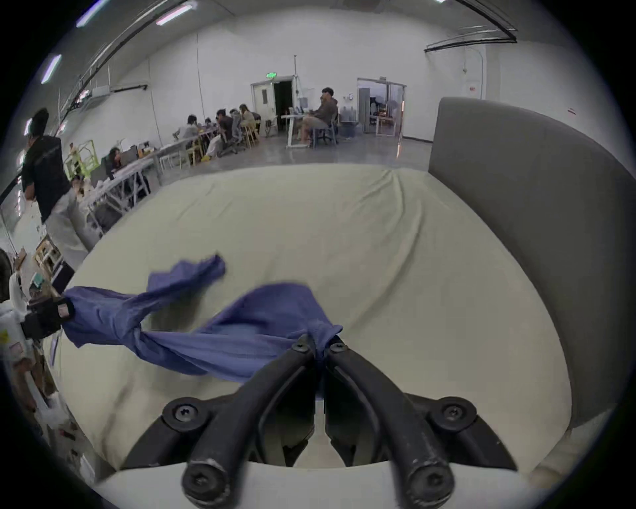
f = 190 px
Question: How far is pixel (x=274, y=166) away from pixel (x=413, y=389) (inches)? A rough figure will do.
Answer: 46

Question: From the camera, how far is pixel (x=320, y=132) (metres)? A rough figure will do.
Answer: 3.70

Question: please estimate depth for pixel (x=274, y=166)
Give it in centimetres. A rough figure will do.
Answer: 103

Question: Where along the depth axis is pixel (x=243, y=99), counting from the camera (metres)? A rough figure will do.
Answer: 4.59

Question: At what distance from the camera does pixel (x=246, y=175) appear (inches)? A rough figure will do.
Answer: 37

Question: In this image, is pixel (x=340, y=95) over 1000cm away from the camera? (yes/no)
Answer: No

